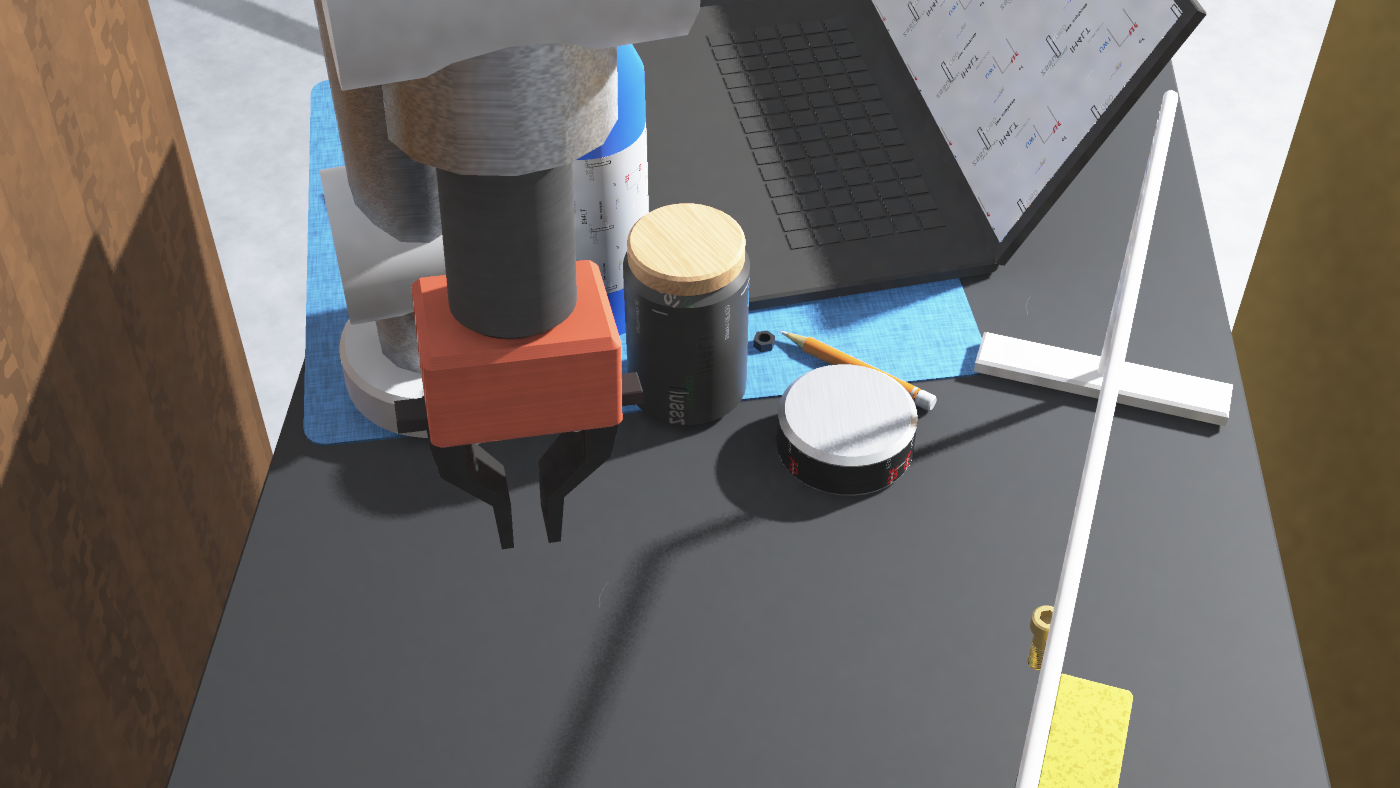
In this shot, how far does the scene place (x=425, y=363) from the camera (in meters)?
0.542

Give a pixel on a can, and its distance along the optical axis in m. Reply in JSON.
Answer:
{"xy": [846, 429], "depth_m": 1.013}

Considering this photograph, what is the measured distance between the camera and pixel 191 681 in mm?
1682

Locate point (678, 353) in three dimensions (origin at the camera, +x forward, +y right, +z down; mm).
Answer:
(1008, -13, -24)

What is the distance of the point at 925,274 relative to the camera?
45.03 inches

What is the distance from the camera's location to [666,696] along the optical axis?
923mm

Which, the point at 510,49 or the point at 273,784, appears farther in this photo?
the point at 273,784

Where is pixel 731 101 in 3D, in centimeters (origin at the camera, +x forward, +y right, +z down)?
(127.6, 2.4, -22.1)

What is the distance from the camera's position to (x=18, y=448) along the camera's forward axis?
4.178 ft

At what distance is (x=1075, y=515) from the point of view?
28.09 inches

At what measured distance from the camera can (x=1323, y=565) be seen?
1.371 m

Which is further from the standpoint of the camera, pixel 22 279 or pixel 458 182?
pixel 22 279

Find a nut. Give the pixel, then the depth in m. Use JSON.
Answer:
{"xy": [764, 337], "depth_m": 1.112}

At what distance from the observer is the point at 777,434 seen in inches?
40.80

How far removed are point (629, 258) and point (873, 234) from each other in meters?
0.243

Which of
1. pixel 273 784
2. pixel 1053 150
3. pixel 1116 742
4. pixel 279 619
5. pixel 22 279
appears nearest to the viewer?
pixel 1116 742

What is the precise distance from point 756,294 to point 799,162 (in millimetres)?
144

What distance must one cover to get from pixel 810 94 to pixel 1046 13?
20.0 centimetres

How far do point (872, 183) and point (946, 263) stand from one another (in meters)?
0.097
